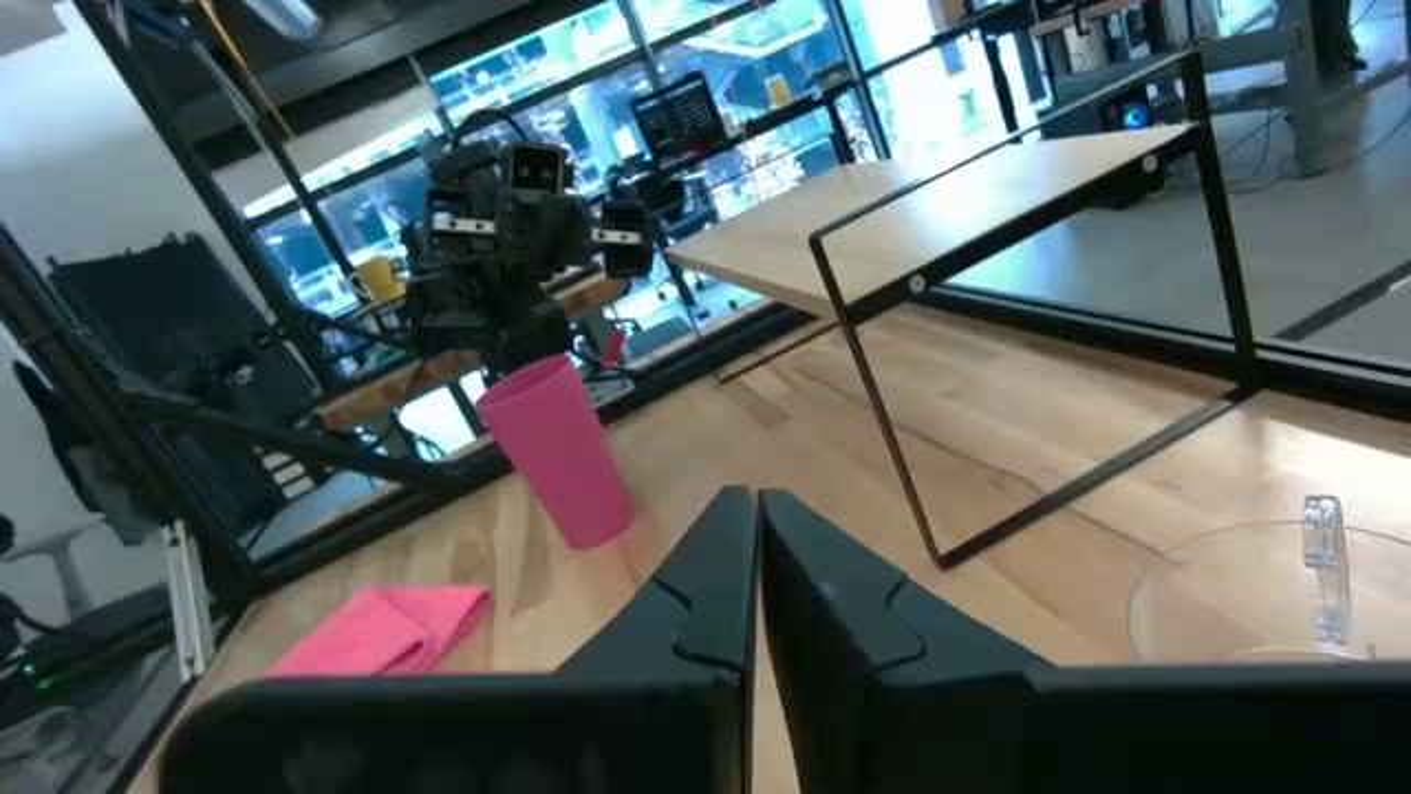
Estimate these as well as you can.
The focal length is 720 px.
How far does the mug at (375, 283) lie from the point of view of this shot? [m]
2.00 meters
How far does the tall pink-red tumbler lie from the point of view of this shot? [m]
0.49 meters
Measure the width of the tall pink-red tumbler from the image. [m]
0.06 meters
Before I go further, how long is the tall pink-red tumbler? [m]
0.14 meters
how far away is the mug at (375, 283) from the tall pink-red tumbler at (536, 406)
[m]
1.74 meters
